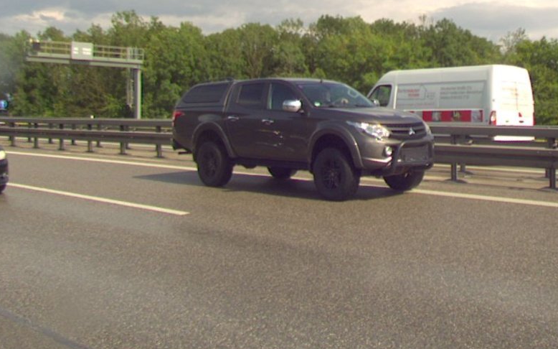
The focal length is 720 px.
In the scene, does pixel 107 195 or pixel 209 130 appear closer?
pixel 107 195

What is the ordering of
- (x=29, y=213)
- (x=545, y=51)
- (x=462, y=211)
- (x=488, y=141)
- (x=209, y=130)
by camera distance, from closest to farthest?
(x=462, y=211) → (x=29, y=213) → (x=209, y=130) → (x=488, y=141) → (x=545, y=51)

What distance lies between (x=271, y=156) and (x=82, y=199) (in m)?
2.92

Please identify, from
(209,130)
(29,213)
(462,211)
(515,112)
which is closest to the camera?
(462,211)

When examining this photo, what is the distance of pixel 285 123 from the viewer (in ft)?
37.2

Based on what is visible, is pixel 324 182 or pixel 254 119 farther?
pixel 254 119

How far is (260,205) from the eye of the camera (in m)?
10.5

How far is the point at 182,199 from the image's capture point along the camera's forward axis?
37.2 feet

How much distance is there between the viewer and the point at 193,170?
13.4 meters

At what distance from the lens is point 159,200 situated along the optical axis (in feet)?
36.9

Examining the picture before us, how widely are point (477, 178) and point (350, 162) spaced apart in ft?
13.6

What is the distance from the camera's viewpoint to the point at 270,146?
37.9 ft

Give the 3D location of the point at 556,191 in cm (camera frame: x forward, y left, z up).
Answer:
(1110, -445, -28)

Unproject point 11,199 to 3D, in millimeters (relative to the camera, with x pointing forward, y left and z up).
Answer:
(12115, 4184, -335)

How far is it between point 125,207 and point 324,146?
3059 millimetres

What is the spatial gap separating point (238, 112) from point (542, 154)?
509 cm

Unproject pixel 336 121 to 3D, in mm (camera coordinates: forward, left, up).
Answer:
(10552, -857, 758)

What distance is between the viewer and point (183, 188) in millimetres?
13005

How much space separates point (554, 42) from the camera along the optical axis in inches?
2330

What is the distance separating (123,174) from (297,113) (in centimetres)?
597

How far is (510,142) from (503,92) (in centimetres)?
243

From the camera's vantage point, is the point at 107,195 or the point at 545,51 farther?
the point at 545,51

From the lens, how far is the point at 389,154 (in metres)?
10.8
